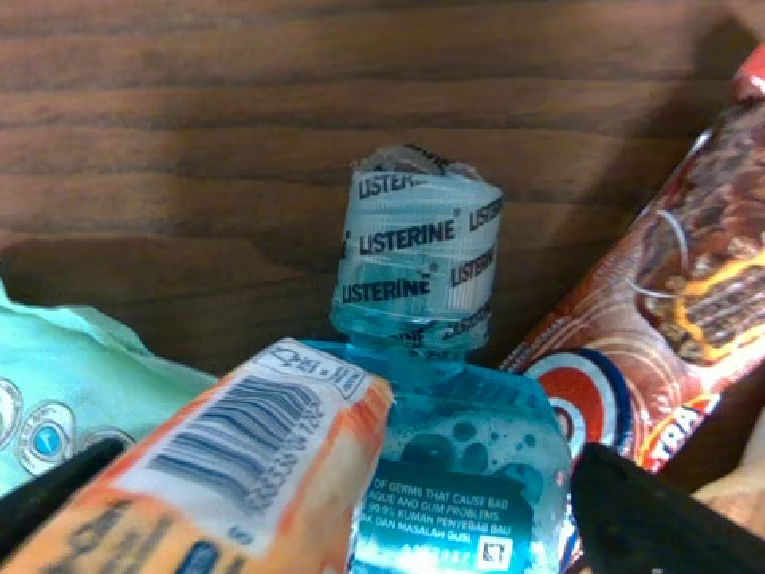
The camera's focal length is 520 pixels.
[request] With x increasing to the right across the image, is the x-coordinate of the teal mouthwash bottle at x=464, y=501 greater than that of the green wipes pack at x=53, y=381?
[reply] Yes.
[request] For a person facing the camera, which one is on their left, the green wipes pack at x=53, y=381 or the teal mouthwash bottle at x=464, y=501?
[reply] The teal mouthwash bottle.
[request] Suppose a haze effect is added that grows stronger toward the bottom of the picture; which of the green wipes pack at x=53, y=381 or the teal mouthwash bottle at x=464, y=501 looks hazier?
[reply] The teal mouthwash bottle.
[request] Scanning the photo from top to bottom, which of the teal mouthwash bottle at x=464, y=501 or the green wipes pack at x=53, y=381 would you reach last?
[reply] The teal mouthwash bottle.
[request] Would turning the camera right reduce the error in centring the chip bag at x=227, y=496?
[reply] No.
